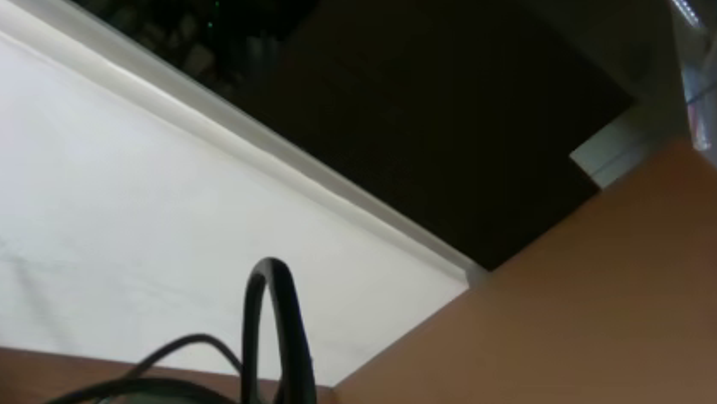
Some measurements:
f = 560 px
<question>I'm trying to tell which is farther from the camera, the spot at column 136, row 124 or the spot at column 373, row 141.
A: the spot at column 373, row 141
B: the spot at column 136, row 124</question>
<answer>A</answer>
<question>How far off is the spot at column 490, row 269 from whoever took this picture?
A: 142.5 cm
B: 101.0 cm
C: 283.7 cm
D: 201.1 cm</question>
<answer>B</answer>
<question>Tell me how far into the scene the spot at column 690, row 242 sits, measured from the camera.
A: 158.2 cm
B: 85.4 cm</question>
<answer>B</answer>
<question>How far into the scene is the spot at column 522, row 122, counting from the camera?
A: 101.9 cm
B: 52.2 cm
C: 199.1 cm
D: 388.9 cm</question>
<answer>A</answer>
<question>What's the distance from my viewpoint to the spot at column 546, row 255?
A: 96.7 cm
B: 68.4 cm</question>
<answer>A</answer>
